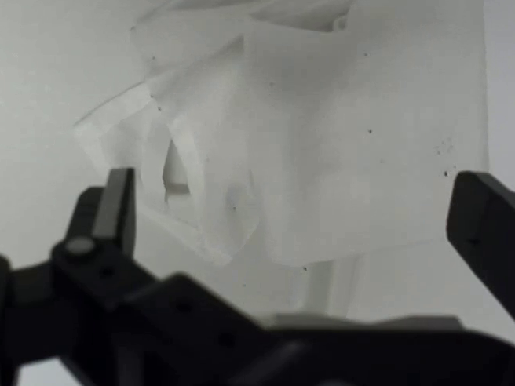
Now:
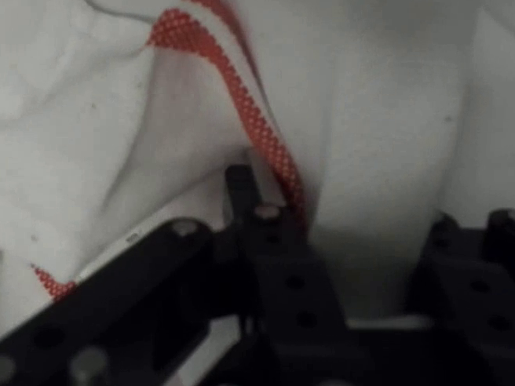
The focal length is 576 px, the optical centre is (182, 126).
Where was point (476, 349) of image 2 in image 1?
on the gripper
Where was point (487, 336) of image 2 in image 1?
on the gripper
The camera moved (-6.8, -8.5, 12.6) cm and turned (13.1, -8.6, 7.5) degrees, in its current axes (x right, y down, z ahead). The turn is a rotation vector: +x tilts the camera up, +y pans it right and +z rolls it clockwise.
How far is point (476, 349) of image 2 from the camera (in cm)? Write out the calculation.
In image 1: it moves with the camera, so can't triangulate
Depth by eye ≈ 8.1 cm
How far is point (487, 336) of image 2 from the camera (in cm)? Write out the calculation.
In image 1: it moves with the camera, so can't triangulate
Depth by eye ≈ 8.4 cm
